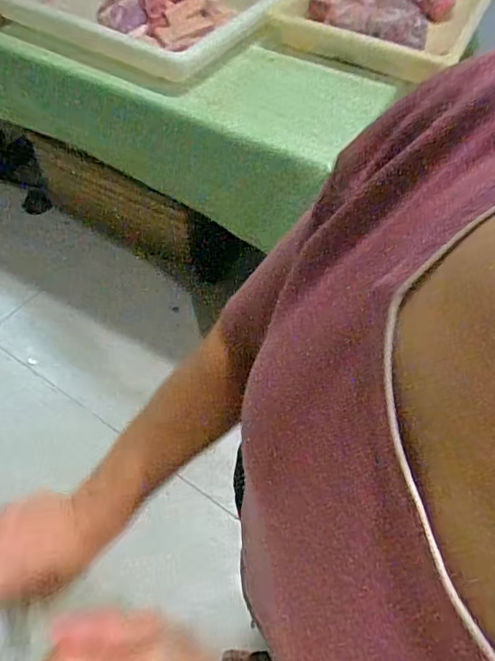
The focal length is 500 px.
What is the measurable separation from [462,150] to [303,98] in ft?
2.934

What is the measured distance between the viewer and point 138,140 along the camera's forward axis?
3.322 ft

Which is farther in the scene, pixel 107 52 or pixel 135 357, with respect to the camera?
pixel 135 357

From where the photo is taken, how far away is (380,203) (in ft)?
0.735

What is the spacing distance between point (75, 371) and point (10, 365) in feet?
0.571

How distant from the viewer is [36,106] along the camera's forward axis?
1.131 meters

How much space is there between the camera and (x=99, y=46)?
0.967 metres

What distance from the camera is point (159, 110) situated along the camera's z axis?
0.952 meters

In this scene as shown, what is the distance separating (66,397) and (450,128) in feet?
4.907

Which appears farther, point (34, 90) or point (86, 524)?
point (34, 90)

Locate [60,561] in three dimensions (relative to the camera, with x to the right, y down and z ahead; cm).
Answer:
(-14.0, 17.1, 38.7)

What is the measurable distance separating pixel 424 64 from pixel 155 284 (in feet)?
2.940

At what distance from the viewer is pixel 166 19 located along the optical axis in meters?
1.039

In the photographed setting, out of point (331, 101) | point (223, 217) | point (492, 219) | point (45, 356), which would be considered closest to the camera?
point (492, 219)

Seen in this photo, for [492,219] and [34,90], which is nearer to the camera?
[492,219]

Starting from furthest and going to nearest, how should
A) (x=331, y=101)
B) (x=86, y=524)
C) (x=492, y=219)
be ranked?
(x=331, y=101) → (x=86, y=524) → (x=492, y=219)

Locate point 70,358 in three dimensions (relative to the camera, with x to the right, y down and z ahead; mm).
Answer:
(-517, 80, 1494)

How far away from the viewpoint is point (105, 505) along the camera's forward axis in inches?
15.71

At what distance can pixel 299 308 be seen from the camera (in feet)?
0.827

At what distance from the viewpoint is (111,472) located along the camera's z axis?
15.81 inches

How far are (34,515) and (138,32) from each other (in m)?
0.989

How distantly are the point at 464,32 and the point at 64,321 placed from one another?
1.268 meters

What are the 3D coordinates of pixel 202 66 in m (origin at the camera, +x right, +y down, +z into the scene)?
(-0.098, -0.578, 1.077)
